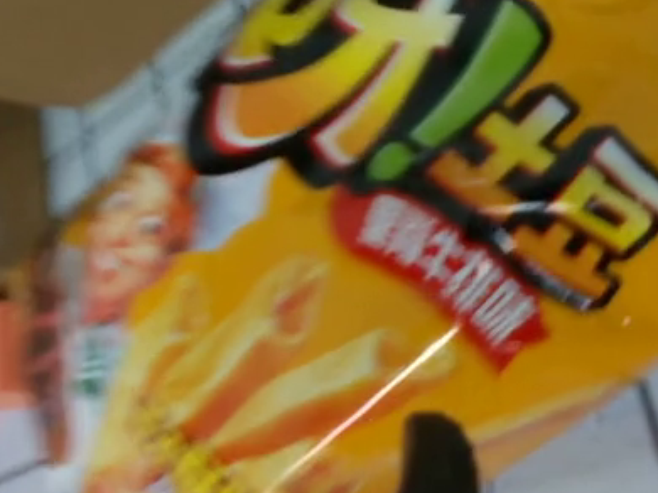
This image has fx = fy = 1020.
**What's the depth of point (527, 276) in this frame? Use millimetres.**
200 millimetres

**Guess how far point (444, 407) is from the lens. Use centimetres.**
20.7 centimetres

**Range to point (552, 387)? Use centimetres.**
20.7 centimetres

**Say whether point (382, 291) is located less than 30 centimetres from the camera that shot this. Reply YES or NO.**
YES

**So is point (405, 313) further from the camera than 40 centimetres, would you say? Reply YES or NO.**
NO

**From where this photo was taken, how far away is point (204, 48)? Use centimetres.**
36.0 centimetres

